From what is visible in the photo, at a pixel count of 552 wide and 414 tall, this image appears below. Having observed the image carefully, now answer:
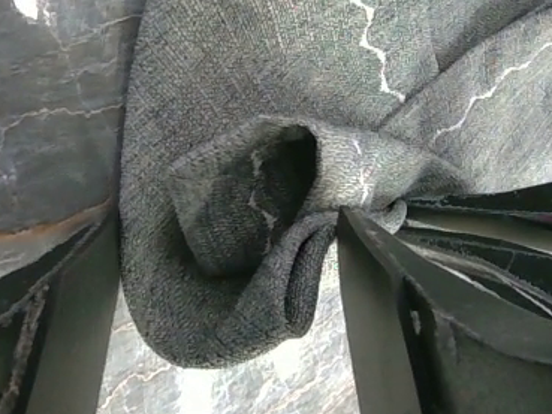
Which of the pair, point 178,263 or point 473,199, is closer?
point 178,263

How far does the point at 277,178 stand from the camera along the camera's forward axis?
0.158 m

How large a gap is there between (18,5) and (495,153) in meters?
0.200

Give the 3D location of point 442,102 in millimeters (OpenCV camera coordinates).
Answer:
(59, -37, 210)

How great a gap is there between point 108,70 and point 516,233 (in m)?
0.130

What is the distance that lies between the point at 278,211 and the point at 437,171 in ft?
0.243

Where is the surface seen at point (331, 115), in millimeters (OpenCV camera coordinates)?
(17, -28, 177)

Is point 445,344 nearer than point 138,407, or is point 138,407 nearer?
point 445,344

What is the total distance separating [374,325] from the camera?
107 mm

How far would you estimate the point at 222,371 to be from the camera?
0.212 m

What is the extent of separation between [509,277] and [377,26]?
8.2cm

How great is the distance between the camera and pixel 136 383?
7.27 inches

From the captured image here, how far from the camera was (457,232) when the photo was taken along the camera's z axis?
0.646 feet

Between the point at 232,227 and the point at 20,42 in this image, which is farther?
the point at 232,227

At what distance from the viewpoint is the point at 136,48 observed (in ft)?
0.434

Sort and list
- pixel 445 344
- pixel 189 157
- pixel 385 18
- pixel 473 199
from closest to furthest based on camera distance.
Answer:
pixel 445 344, pixel 189 157, pixel 385 18, pixel 473 199

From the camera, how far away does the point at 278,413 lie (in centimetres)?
25.0

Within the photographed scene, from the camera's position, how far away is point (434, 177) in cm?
21.0

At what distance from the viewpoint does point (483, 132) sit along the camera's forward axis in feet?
0.771

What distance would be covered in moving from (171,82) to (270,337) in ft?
0.218

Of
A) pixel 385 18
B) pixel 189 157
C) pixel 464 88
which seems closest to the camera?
pixel 189 157

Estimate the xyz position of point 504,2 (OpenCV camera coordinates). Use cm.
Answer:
(8.6, -7.7, 22.0)

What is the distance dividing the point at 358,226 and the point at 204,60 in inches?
2.12
